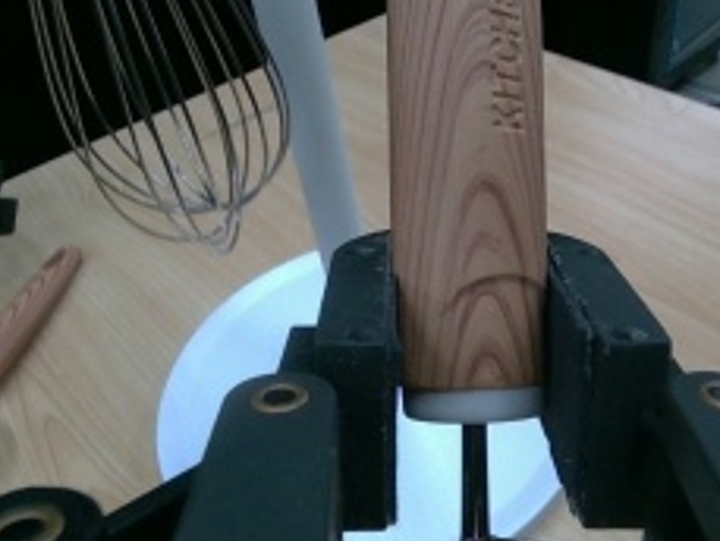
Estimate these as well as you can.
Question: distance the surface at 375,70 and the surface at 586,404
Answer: 56.4 cm

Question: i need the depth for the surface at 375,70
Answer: 60.6 cm

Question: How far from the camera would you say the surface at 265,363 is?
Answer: 35.3 cm

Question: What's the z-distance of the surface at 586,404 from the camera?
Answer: 7.6 cm

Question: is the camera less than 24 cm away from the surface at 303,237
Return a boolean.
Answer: False

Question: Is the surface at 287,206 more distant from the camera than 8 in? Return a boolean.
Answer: True

